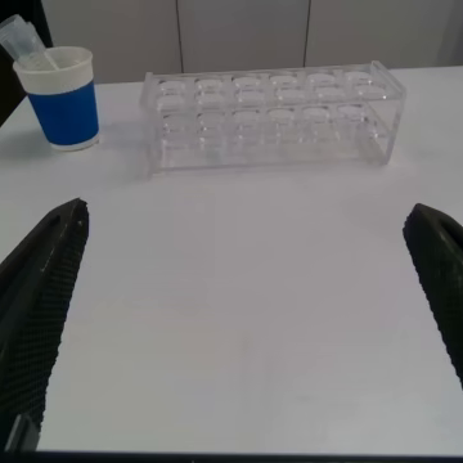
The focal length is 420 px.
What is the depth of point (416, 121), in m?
0.473
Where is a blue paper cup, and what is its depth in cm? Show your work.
Location: (58, 89)
Edge pixels: (48, 51), (87, 146)
Apparent size = √((87 − 48)² + (146 − 51)²) = 103 px
True size ≈ 10.6 cm
Depth = focal length × true size / apparent size = 420 × 10.6 / 103 = 43.2 cm
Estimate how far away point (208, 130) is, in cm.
39.5
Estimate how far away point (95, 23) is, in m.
1.124
